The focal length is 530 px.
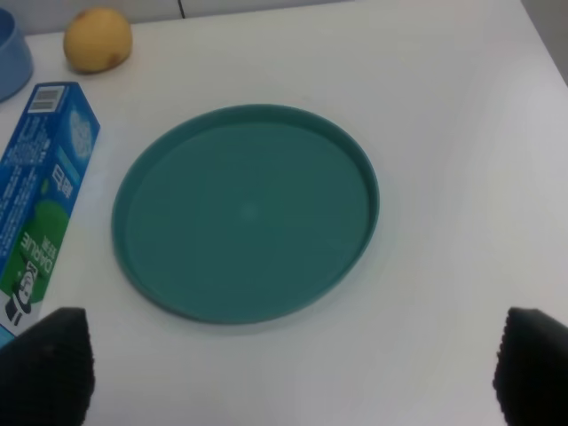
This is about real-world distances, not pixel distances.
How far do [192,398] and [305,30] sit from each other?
1.400ft

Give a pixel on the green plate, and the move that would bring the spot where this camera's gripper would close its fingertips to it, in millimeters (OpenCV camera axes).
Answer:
[246, 214], offset (-36, -32, 344)

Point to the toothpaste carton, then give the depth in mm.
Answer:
(40, 186), 436 mm

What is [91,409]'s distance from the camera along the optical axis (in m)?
0.378

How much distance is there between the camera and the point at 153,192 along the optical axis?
489 millimetres

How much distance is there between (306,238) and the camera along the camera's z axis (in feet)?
1.450

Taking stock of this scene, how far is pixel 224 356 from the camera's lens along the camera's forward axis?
0.392m

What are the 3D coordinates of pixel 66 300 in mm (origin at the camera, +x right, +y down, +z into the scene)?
(-173, 67, 433)

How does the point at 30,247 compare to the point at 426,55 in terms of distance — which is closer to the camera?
the point at 30,247

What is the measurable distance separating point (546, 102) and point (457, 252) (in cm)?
19.8

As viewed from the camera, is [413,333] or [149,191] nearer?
[413,333]

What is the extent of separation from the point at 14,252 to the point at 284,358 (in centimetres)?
21.5

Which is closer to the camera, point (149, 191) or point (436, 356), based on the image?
point (436, 356)

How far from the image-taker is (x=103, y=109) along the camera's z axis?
567 millimetres

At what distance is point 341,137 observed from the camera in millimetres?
491

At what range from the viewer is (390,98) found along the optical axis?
0.537 m

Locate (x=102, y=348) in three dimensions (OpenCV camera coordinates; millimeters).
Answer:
(-135, 99, 405)

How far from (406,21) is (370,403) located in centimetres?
43.2

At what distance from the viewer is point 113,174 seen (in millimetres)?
510
